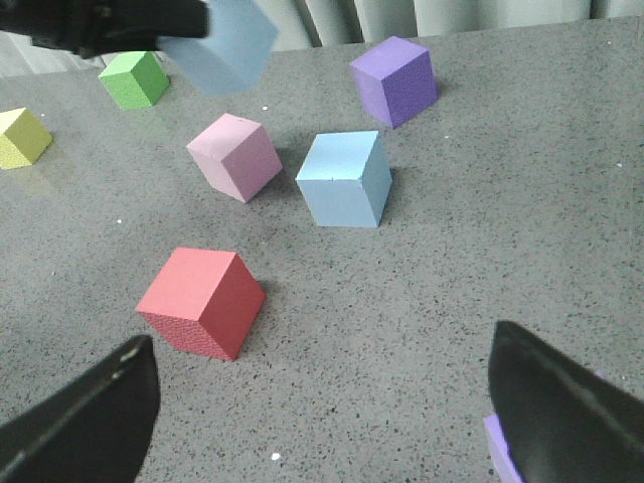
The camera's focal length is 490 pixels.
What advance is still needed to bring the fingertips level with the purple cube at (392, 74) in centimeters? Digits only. 40.8
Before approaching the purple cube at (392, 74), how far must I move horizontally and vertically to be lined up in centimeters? 6.6 right and 4.2 up
